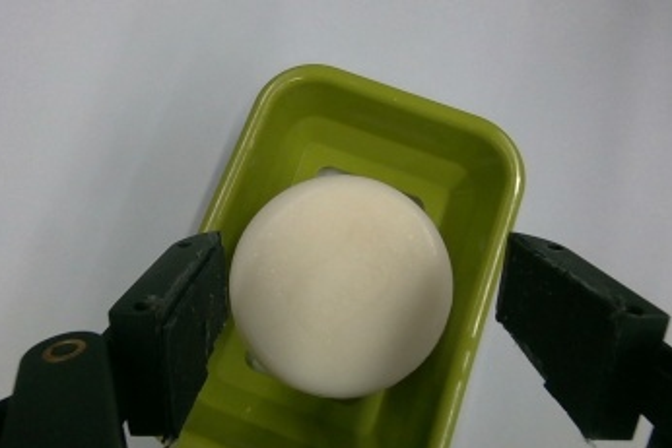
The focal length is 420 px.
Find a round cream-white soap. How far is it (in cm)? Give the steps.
Position in the image: (342, 286)
Endpoints: (241, 236), (439, 335)
Apparent size = sqrt((439 - 241)^2 + (335 - 236)^2) = 221 px
Actual size ≈ 6.4 cm
Depth = focal length * actual size / apparent size = 420 * 6.4 / 221 = 12.2 cm
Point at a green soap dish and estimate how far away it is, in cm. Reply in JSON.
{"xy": [492, 160], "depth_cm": 14.2}
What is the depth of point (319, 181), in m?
0.13
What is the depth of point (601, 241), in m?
0.17
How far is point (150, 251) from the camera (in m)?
0.17
